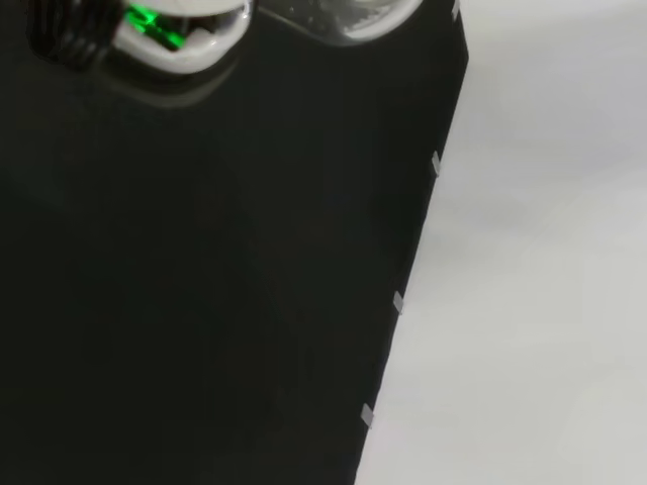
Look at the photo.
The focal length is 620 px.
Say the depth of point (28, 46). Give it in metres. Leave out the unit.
0.333
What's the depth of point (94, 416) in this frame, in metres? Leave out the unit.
0.395
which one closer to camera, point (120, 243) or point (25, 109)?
point (25, 109)
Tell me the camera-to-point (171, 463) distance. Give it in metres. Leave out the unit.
0.467
